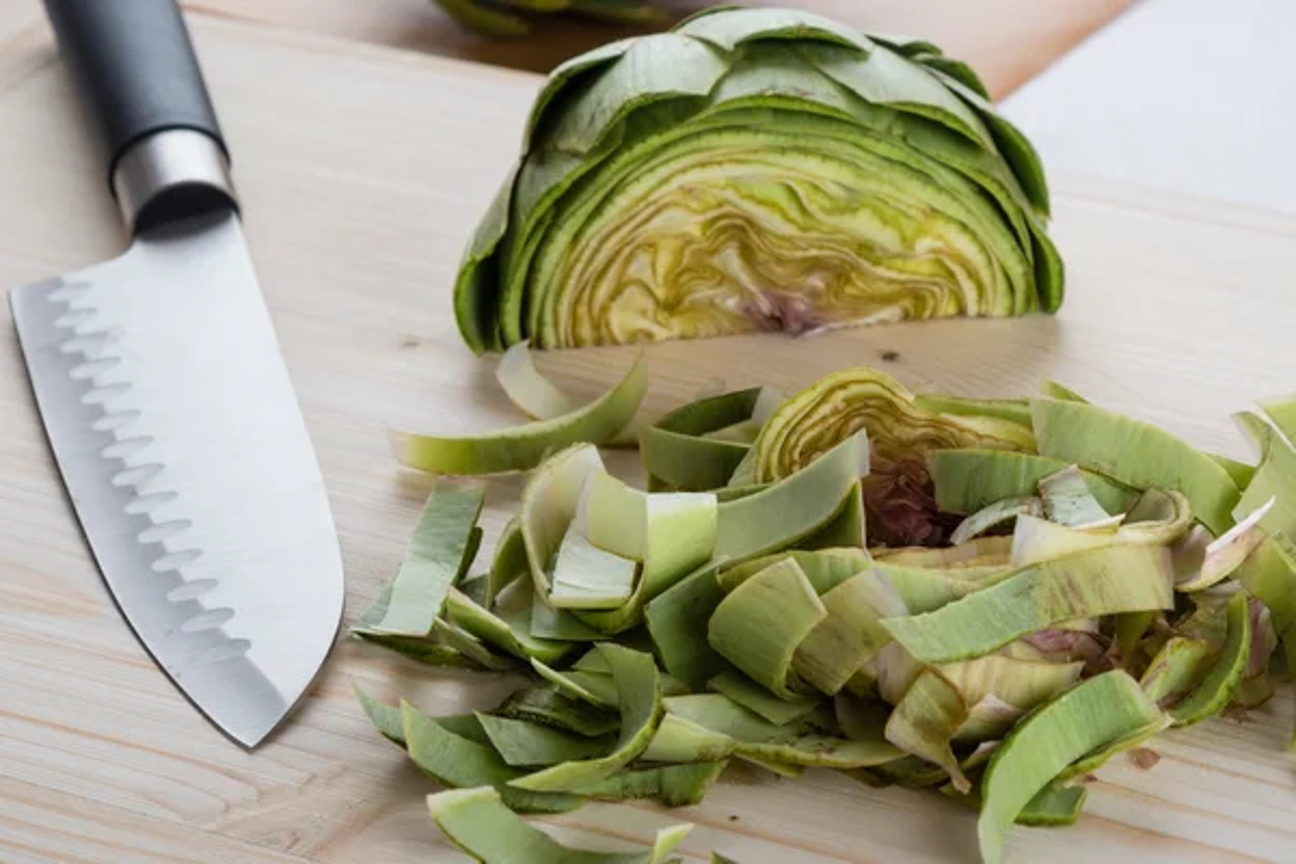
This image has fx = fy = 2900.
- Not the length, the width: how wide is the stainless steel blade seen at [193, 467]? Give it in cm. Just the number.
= 5.1
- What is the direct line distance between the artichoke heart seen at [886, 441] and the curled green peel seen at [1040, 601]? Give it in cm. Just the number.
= 6.8
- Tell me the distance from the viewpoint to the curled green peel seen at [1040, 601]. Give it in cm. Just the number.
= 52.8
